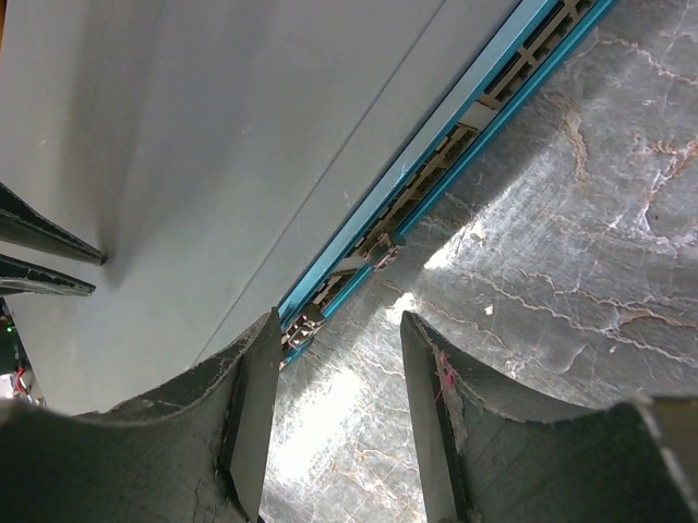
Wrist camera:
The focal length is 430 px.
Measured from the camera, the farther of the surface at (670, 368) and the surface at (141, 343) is the surface at (141, 343).
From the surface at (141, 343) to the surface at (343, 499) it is 12.9 centimeters.
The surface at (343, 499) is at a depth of 21.1 centimeters.
